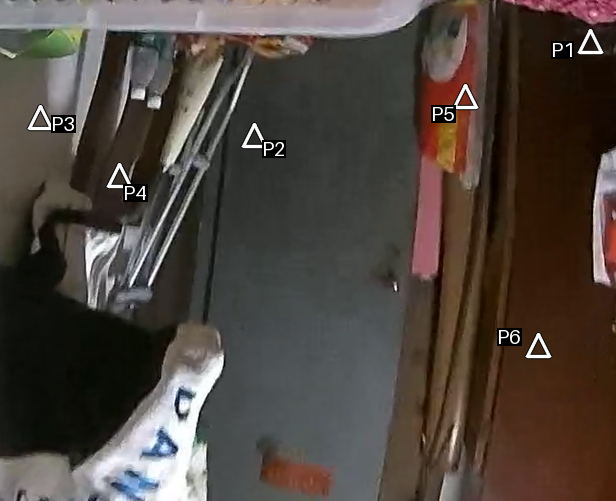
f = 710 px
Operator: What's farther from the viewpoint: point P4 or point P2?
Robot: point P2
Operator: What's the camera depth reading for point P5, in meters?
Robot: 2.42 meters
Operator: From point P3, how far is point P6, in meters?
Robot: 1.66 meters
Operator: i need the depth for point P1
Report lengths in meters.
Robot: 2.19 meters
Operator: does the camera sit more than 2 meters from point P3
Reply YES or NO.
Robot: NO
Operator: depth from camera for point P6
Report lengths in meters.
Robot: 2.23 meters
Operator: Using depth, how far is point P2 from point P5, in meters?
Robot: 0.84 meters
